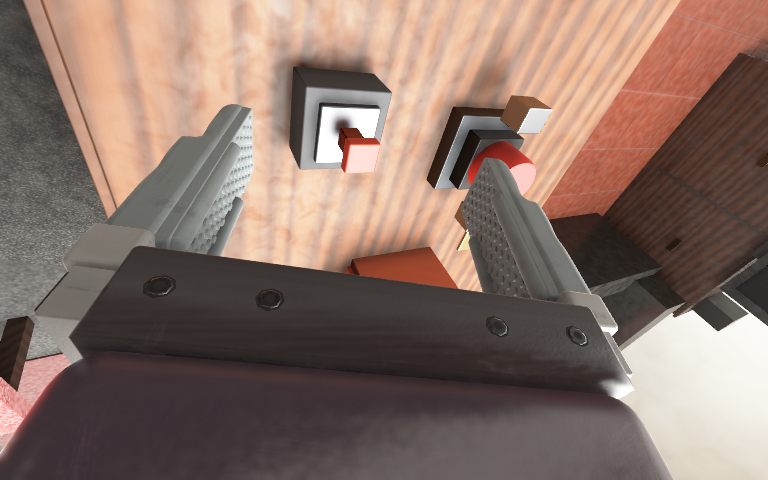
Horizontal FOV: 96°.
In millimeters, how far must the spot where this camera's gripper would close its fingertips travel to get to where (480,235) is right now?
56

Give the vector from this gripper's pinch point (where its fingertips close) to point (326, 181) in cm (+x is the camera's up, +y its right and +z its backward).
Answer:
(5.3, -7.8, -36.4)

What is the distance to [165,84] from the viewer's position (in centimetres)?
34.9

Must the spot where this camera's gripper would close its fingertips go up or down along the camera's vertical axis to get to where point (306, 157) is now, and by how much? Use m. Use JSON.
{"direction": "up", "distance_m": 0.064}

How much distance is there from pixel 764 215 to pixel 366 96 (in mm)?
2824

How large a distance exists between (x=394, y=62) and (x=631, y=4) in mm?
385

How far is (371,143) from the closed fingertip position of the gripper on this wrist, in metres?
0.223

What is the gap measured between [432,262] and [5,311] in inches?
64.19

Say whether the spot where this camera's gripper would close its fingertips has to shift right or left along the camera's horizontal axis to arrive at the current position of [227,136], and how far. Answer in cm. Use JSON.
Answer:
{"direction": "left", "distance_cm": 4.5}

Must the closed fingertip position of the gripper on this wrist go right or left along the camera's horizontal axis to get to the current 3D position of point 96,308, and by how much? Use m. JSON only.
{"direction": "left", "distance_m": 0.037}

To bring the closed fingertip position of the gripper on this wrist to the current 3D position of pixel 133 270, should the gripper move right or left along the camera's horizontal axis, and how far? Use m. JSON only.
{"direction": "left", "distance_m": 0.036}

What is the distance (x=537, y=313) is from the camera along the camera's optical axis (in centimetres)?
7.3

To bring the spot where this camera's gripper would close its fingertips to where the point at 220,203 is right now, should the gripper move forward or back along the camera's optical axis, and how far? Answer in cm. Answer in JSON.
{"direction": "back", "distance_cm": 4.1}

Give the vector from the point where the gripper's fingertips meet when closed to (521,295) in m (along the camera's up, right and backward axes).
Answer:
(-0.050, 0.048, 0.044)

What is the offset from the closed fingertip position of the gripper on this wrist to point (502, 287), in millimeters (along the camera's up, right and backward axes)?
(-49, 47, 31)

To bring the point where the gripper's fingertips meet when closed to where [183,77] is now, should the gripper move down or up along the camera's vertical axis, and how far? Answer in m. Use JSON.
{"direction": "up", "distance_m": 0.130}

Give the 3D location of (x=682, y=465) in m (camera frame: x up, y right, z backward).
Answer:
(-2.253, 2.982, -3.482)

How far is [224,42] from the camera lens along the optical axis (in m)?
0.344

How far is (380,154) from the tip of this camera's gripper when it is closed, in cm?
38.1

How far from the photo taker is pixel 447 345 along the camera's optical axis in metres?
0.062
